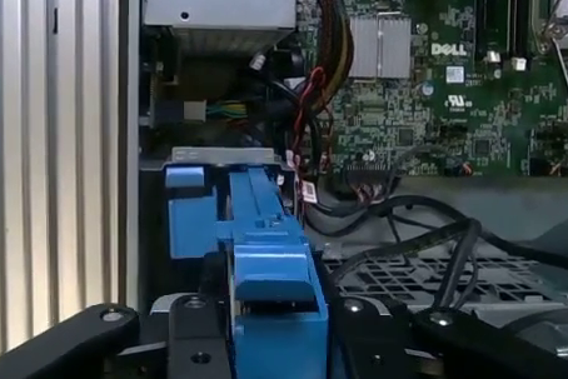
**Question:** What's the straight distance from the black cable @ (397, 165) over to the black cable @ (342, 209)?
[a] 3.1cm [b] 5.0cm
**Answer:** [b]

